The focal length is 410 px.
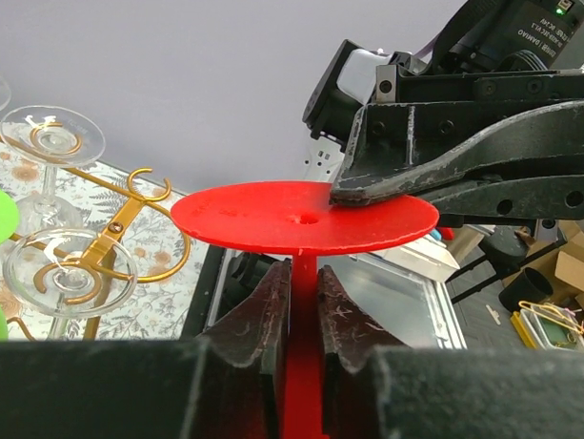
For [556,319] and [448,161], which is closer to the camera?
[448,161]

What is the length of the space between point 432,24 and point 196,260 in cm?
60.8

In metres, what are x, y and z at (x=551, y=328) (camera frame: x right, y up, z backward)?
(1.618, -0.681, -2.468)

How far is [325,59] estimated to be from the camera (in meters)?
0.775

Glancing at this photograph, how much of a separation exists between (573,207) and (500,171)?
0.127 feet

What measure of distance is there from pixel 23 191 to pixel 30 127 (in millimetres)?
468

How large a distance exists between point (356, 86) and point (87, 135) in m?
0.290

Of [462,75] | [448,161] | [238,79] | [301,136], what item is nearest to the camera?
[448,161]

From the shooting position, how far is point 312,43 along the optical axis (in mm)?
759

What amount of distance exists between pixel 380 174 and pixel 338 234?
0.165 ft

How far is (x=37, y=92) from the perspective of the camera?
838 mm

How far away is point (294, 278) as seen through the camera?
0.113 m

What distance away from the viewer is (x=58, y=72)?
2.668 feet

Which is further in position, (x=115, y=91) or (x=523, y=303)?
(x=523, y=303)

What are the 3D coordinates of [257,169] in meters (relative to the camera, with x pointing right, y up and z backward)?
(-0.076, 0.112, -0.925)

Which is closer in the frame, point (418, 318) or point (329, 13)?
point (329, 13)

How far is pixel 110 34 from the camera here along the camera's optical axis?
76.6cm

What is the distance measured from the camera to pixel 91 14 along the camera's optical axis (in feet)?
2.451

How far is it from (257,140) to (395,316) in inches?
19.30

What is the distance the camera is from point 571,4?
220mm

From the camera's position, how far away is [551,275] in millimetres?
2837

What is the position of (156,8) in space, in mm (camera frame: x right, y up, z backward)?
(-241, 377, -736)

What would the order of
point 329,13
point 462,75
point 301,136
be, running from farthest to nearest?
1. point 301,136
2. point 329,13
3. point 462,75
